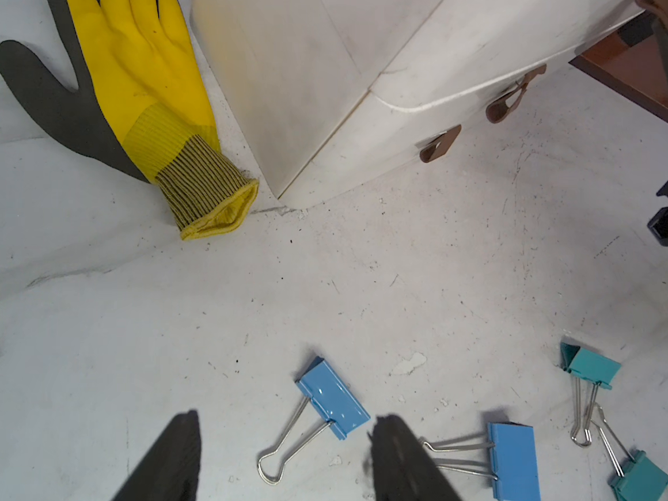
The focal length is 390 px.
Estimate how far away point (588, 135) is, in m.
0.470
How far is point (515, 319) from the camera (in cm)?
36.3
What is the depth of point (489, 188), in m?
0.397
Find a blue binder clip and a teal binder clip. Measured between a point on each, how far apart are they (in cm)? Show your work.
Blue binder clip: at (326, 393), depth ≈ 27.8 cm
Teal binder clip: at (641, 482), depth ≈ 34.3 cm
Offset across the image ≈ 30.4 cm
Depth offset = 34.3 - 27.8 = 6.5 cm
Total distance = sqrt(offset across the image^2 + depth offset^2) = sqrt(30.4^2 + 6.5^2) = 31.1 cm
